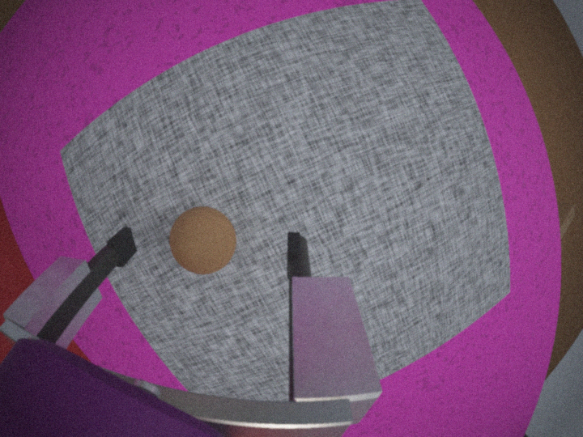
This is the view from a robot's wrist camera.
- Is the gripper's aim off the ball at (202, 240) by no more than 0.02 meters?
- yes
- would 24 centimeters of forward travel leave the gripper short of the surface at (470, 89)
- no
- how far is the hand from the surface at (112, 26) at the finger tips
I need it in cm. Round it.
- ~22 centimeters
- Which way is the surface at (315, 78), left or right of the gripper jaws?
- right
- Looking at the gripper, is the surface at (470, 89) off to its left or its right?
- right
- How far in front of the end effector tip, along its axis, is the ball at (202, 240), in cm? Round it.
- ~1 centimeter
